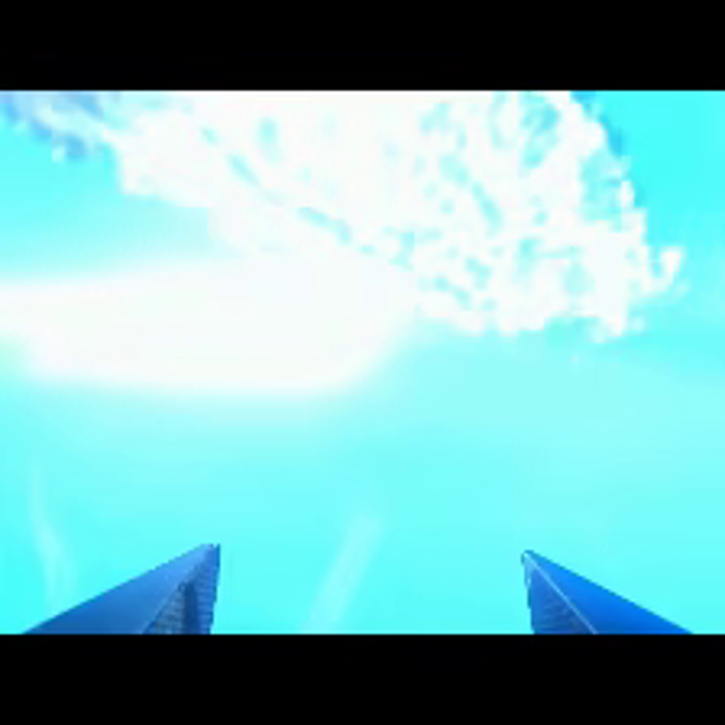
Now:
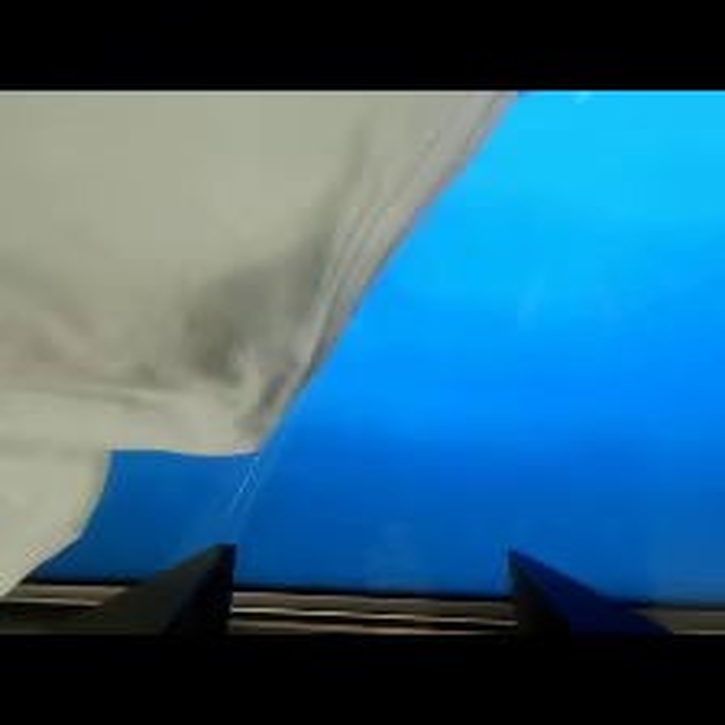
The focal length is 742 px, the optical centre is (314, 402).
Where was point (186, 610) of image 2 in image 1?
on the gripper
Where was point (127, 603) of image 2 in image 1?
on the gripper
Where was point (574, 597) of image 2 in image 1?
on the gripper
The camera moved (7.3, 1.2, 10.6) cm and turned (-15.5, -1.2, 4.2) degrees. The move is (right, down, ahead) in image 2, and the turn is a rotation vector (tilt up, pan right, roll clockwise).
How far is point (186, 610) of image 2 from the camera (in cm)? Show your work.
Same point in image 1: it moves with the camera, so can't triangulate
Estimated depth ≈ 13.3 cm
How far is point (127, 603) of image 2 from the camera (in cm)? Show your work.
Same point in image 1: it moves with the camera, so can't triangulate
Estimated depth ≈ 12.5 cm
